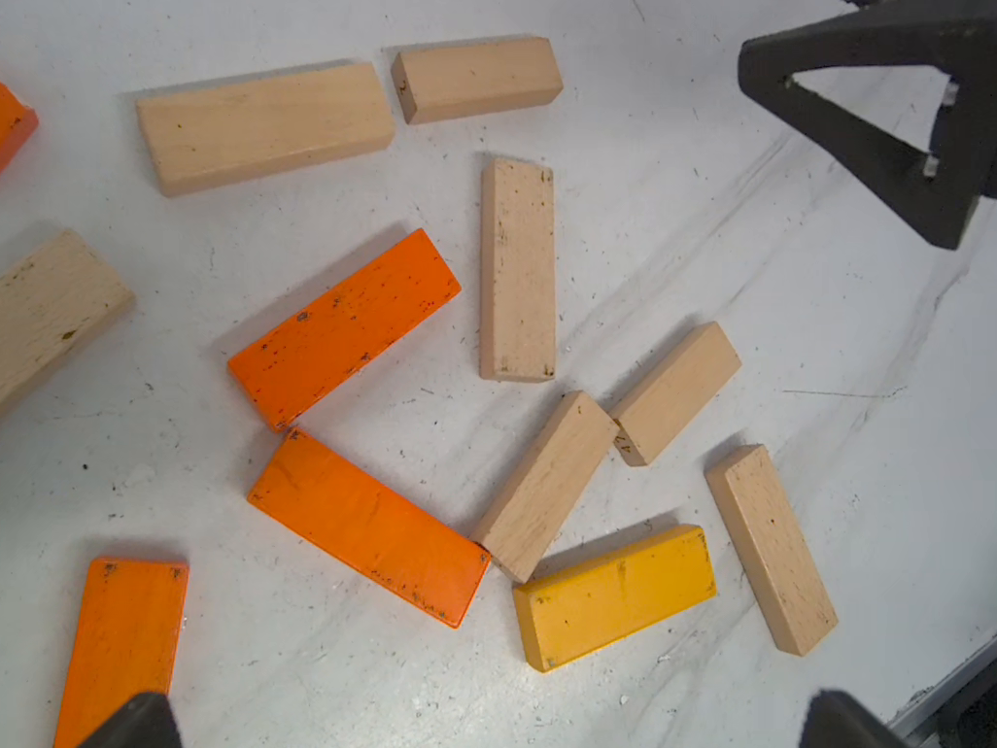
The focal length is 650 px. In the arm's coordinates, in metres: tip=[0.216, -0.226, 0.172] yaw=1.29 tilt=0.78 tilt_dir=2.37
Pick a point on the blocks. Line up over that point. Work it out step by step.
Blocks: at (261, 127)
Where the gripper would land: (284, 584)
Gap right in the picture ~ -0.019 m
Gap up in the picture ~ 0.154 m
Picture right, in the arm's axes = (cos(yaw), sin(yaw)) = (cos(1.29), sin(1.29)) = (0.277, 0.961)
Picture up, in the arm's axes = (-sin(yaw), cos(yaw)) = (-0.961, 0.277)
Move = gap right * picture right + gap up * picture up = -0.019 * (0.277, 0.961) + 0.154 * (-0.961, 0.277) = (-0.153, 0.024) m
Target = tip + move = (0.216, -0.226) + (-0.153, 0.024) = (0.063, -0.202) m
Length of the move = sqrt((-0.153)**2 + 0.024**2) = 0.155 m
Already lined up (within 0.02 m)? 0.155 >= 0.02, so no
